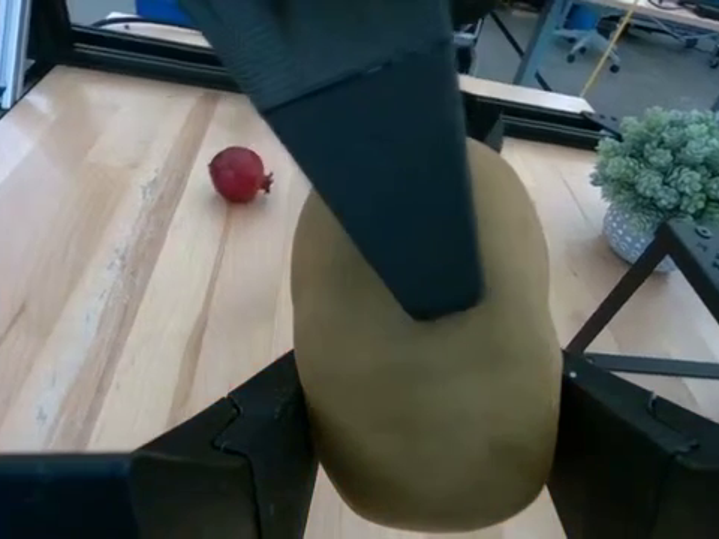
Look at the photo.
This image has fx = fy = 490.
(1) Tell me the distance from the camera to point [565, 223]. Tell me briefly.
Solution: About 20.5 inches from the camera.
(2) For my depth test, please say which of point [66, 120] and point [271, 440] is the farther object. Answer in a sentence.
Solution: That would be point [66, 120].
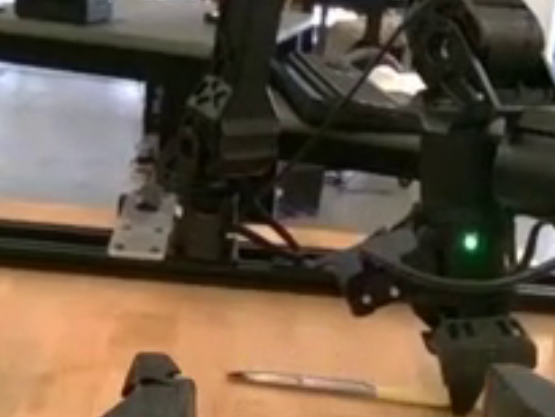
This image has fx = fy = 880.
(3) Tell me the distance from the camera to point [307, 169]. Tell me briefly.
Solution: About 46.4 inches from the camera.
